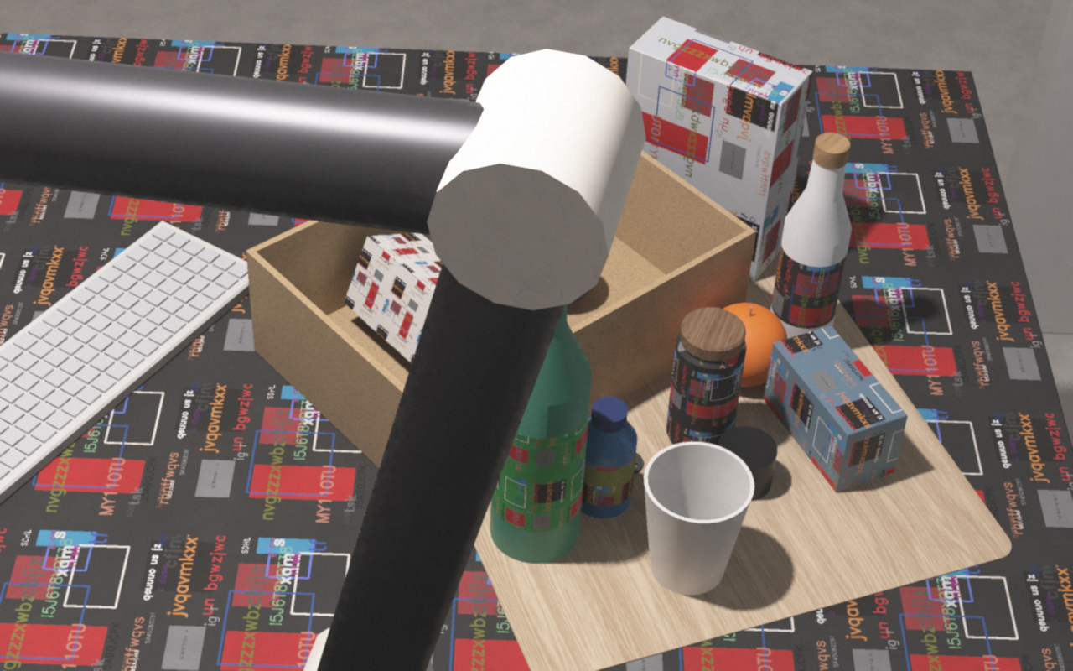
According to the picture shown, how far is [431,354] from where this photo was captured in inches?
41.07

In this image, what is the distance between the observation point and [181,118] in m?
0.983

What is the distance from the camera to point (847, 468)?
5.412ft

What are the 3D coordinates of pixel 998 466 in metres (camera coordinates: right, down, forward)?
(0.412, 0.117, 1.699)

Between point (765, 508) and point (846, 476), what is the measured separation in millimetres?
76

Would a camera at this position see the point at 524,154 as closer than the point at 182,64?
Yes

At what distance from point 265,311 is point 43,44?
1.939ft

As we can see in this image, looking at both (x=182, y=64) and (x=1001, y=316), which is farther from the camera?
(x=182, y=64)

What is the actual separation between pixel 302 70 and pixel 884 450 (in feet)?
2.685

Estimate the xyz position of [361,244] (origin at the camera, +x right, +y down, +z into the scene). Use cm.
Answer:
(-16.3, -8.5, 178.2)

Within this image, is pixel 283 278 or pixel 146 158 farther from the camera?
pixel 283 278

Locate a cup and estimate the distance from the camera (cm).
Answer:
[697, 496], 158.9 cm

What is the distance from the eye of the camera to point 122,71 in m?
1.007

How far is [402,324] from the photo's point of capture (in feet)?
5.664

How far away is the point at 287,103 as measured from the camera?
978mm

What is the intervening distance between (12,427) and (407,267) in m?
0.373

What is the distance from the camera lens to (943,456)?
1704 mm

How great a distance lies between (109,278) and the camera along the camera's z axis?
1.813m
